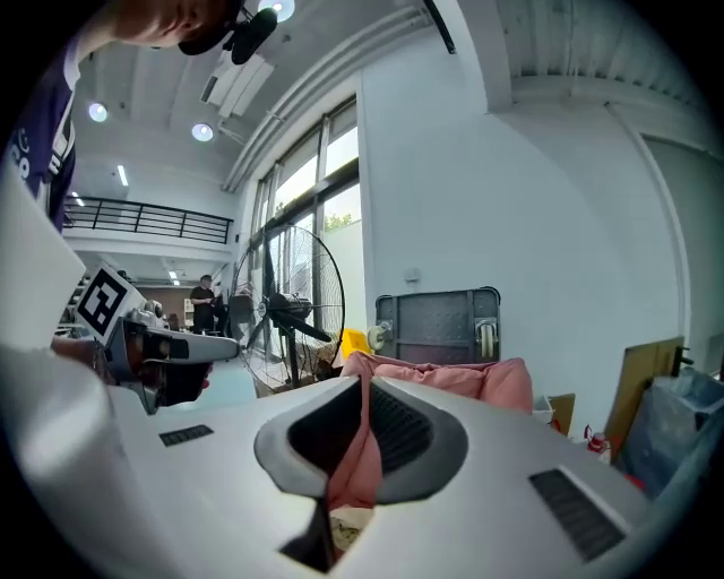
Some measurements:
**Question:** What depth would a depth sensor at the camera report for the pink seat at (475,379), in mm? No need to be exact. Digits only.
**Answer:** 442

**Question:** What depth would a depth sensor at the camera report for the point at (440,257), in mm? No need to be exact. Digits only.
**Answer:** 1027

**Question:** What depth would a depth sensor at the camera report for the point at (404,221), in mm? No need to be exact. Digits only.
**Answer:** 1181

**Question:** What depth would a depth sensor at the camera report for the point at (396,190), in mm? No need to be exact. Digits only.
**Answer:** 1225

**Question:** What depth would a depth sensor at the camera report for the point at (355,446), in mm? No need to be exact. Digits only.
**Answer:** 470

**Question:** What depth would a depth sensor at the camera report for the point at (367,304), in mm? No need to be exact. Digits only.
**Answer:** 1322

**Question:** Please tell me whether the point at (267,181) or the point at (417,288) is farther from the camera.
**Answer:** point at (267,181)

